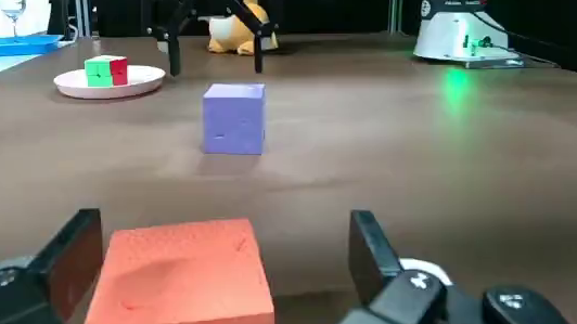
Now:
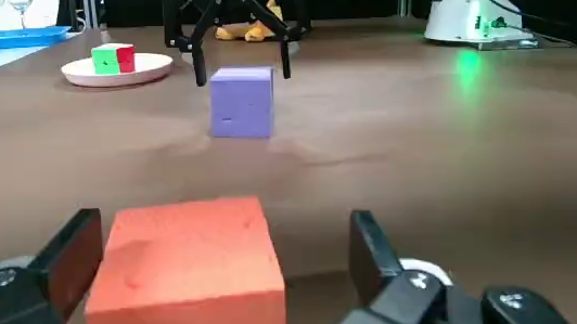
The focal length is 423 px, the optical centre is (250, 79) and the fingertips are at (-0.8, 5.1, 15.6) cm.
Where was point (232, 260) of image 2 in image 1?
[224, 283]
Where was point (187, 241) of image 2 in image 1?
[180, 262]
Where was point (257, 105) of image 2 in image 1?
[249, 122]
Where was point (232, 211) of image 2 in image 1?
[224, 233]
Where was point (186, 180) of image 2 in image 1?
[179, 196]
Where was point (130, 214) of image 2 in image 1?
[126, 234]
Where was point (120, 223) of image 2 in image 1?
[116, 243]
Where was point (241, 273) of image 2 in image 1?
[232, 296]
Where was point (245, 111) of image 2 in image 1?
[237, 127]
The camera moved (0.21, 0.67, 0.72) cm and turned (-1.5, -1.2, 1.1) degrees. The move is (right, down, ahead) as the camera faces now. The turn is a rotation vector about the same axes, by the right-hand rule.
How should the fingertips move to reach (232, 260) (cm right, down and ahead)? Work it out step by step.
Match in image 1: (224, 283)
Lens distortion: small
With the camera's turn undone = (224, 283) rotated by (1.5, 1.2, -1.1) degrees = (237, 270)
Shift in y = 270 - 260 = 10 px
Pixels from centre = 270 - 79 = 191 px
Depth = (focal length * move down - pixels from centre * move ahead) / shift = (423 * 0.67 - 191 * 0.72) / 10 = (283.41 - 137.52) / 10 = 145.89 / 10 = 14.6 cm
Right of the camera = (x - centre x) * depth / focal length = (232 - 250) * 14.6 / 423 = -0.6 cm
Down from the camera = (y - centre y) * depth / focal length = (260 - 79) * 14.6 / 423 = 6.2 cm
Offset = (right, down, depth) - fingertips = (-0.6, 6.2, 14.6) - (-0.8, 5.1, 15.6) = (0.2, 1.1, -1.0) cm
Would closing now pinch that exact spot? maybe
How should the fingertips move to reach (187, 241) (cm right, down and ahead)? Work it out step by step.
Match in image 1: (180, 262)
Lens distortion: small
With the camera's turn undone = (180, 262) rotated by (1.5, 1.2, -1.1) degrees = (193, 250)
Shift in y = 250 - 241 = 9 px, too small to triangulate
Depth ≈ 15.6 cm
Right of the camera = (x - centre x) * depth / focal length = (187 - 250) * 15.6 / 423 = -2.3 cm
Down from the camera = (y - centre y) * depth / focal length = (241 - 79) * 15.6 / 423 = 6.0 cm
Offset = (right, down, depth) - fingertips = (-2.3, 6.0, 15.6) - (-0.8, 5.1, 15.6) = (-1.5, 0.9, 0.0) cm
Would closing now pinch that exact spot? yes
